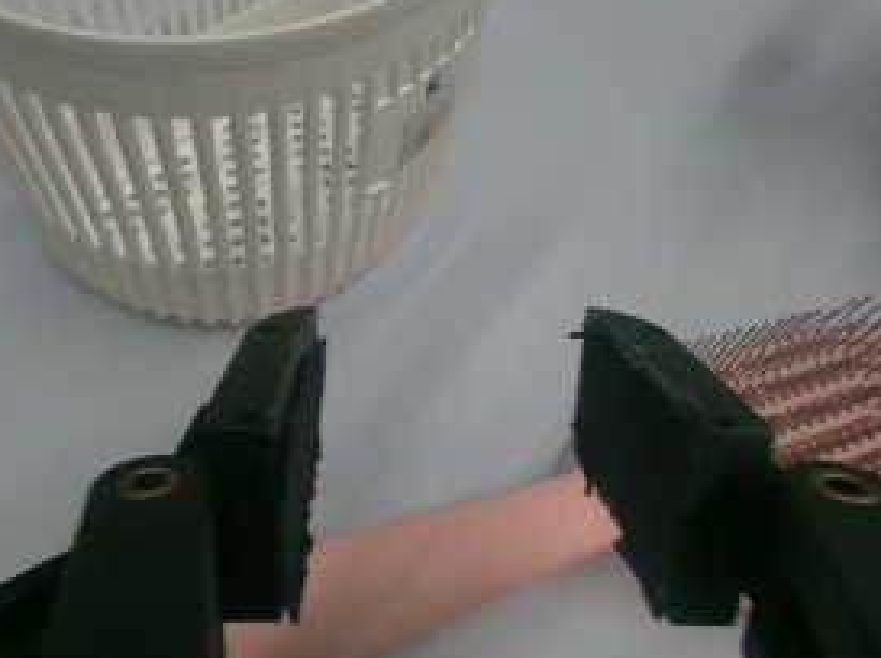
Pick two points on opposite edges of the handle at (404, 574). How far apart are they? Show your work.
Real span: about 2.5 cm
Edge pixels: (381, 523), (428, 626)
Apparent span = sqrt((428 - 381)^2 + (626 - 523)^2) = 113 px
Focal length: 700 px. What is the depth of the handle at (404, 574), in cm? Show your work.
Depth = focal length * real span / apparent span = 700 * 2.5 / 113 = 15.5 cm
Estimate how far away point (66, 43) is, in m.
0.129
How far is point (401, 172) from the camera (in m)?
0.198
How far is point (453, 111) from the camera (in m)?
0.209
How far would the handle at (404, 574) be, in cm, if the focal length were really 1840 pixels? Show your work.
Depth = focal length * real span / apparent span = 1840 * 2.5 / 113 = 40.7 cm
